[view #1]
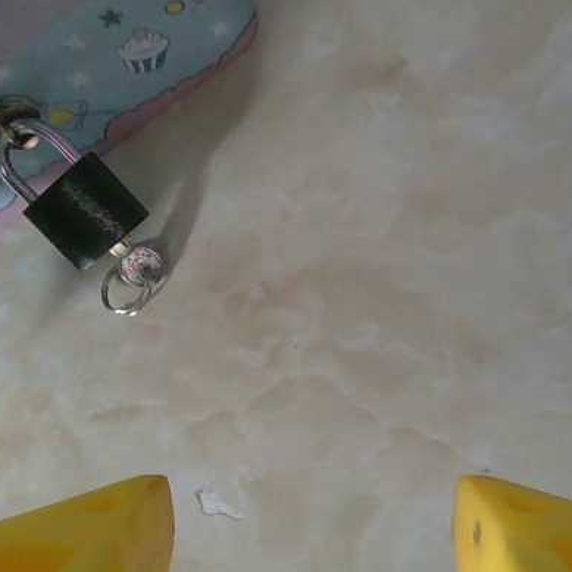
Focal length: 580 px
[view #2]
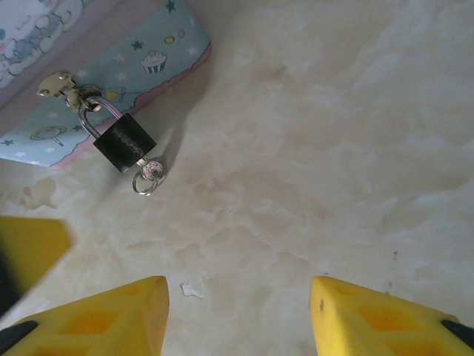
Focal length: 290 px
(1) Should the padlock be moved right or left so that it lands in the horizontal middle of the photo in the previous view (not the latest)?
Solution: right
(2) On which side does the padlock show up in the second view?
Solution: left
